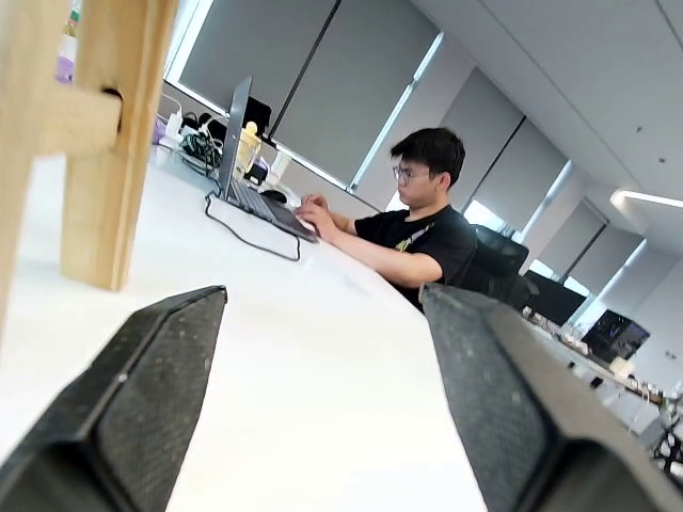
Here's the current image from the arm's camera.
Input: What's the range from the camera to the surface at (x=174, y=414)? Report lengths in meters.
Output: 0.071 m
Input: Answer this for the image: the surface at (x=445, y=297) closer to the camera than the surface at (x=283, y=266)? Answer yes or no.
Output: yes
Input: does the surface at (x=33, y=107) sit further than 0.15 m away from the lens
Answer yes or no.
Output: no
